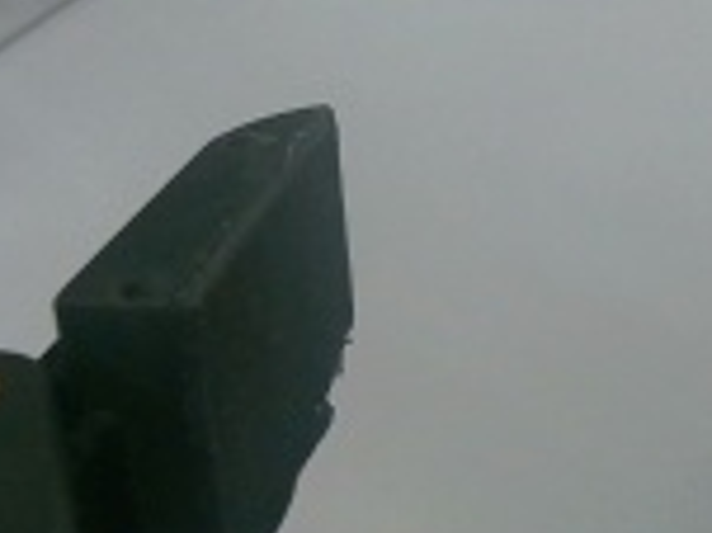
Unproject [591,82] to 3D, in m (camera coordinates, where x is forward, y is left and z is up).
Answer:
(0.294, -0.069, 0.054)

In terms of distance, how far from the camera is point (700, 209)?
25.5cm

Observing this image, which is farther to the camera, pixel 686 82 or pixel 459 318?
pixel 686 82

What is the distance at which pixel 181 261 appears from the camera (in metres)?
0.078

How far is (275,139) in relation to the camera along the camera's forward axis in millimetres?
96

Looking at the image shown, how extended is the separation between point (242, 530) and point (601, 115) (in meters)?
0.226

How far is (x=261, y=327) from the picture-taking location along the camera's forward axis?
8.3 centimetres

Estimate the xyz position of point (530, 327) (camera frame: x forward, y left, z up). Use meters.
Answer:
(0.243, -0.041, -0.015)

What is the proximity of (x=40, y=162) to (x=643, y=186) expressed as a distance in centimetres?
16.8

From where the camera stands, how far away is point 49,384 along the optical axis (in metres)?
0.076

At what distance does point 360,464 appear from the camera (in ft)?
0.755

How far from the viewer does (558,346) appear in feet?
0.780

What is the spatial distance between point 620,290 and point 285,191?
171 millimetres

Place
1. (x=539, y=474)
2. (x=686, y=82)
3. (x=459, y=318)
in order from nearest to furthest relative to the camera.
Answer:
1. (x=539, y=474)
2. (x=459, y=318)
3. (x=686, y=82)

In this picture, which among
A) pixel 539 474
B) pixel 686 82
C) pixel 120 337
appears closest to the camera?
pixel 120 337

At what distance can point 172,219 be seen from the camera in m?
0.085

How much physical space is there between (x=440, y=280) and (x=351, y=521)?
2.51 inches

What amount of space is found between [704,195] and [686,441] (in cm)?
7.3

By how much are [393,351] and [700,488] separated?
0.255 feet

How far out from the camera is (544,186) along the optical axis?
27.1 cm

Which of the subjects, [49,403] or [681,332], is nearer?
[49,403]

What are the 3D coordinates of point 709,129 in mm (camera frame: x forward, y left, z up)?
(271, -98, 38)
